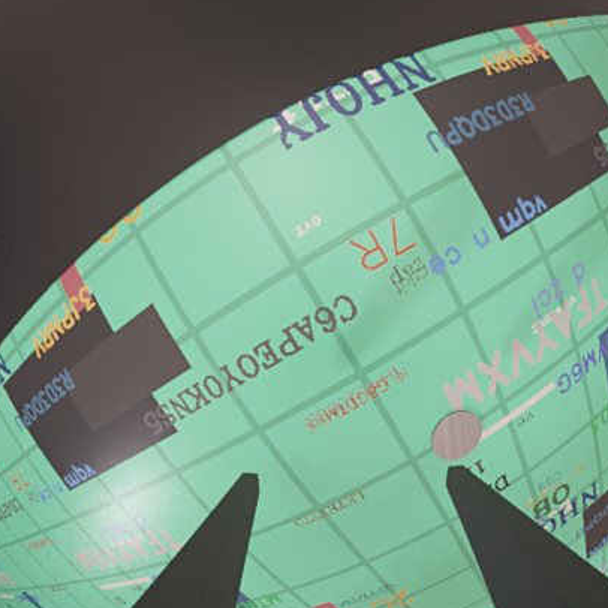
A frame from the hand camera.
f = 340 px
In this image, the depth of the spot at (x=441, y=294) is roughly 12.4 cm.
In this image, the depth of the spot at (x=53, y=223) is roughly 95.7 cm.
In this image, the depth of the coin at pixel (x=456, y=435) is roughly 12.7 cm.
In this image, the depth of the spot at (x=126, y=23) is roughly 87.7 cm.
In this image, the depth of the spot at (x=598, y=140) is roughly 11.4 cm.
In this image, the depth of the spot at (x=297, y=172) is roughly 12.2 cm.
